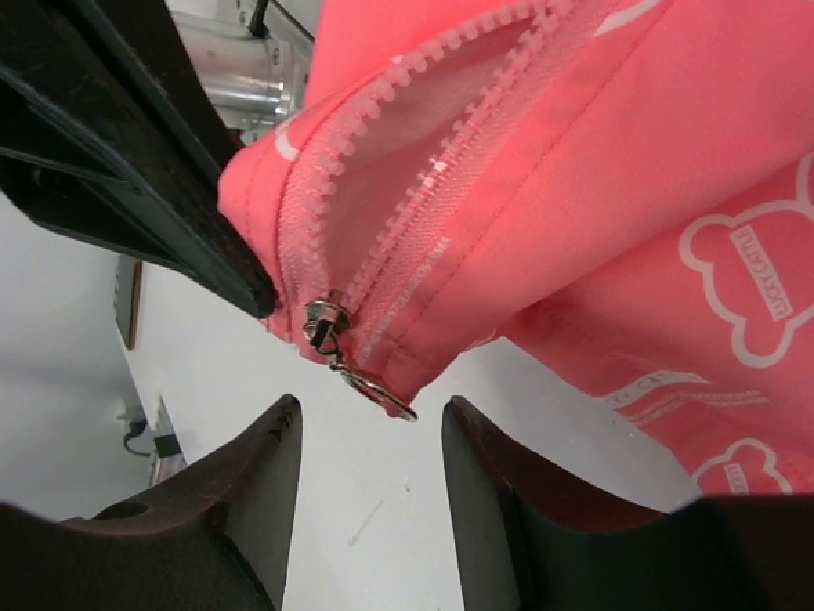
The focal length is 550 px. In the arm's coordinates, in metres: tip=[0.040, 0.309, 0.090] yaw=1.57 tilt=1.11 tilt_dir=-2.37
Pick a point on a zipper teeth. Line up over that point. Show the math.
Zipper teeth: at (547, 8)
Going straight down, the gripper lands at: (594, 359)
Error right in the picture ~ 0.061 m (measured in the arm's xy plane; from this camera angle, the point appears left of the landing spot)
Error up in the picture ~ 0.081 m
Picture right, in the arm's axes = (cos(yaw), sin(yaw)) = (cos(1.57), sin(1.57)) = (0.001, 1.000)
Picture up, in the arm's axes = (-sin(yaw), cos(yaw)) = (-1.000, 0.001)
Move = error right * picture right + error up * picture up = 0.061 * (0.001, 1.000) + 0.081 * (-1.000, 0.001) = (-0.081, 0.061) m
Target = tip + move = (0.040, 0.309) + (-0.081, 0.061) = (-0.041, 0.370) m
Distance to move = sqrt((-0.081)**2 + 0.061**2) = 0.101 m
Lined up to begin with (within 0.02 m)? 0.101 >= 0.02, so no
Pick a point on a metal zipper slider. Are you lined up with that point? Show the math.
Metal zipper slider: at (326, 318)
Going straight down, the gripper lands at: (594, 359)
Error right in the picture ~ 0.028 m (measured in the arm's xy plane; from this camera angle, the point appears left of the landing spot)
Error up in the picture ~ 0.030 m
Picture right, in the arm's axes = (cos(yaw), sin(yaw)) = (cos(1.57), sin(1.57)) = (0.001, 1.000)
Picture up, in the arm's axes = (-sin(yaw), cos(yaw)) = (-1.000, 0.001)
Move = error right * picture right + error up * picture up = 0.028 * (0.001, 1.000) + 0.030 * (-1.000, 0.001) = (-0.030, 0.028) m
Target = tip + move = (0.040, 0.309) + (-0.030, 0.028) = (0.010, 0.337) m
Distance to move = sqrt((-0.030)**2 + 0.028**2) = 0.041 m
Lined up (within 0.02 m)? 0.041 >= 0.02, so no
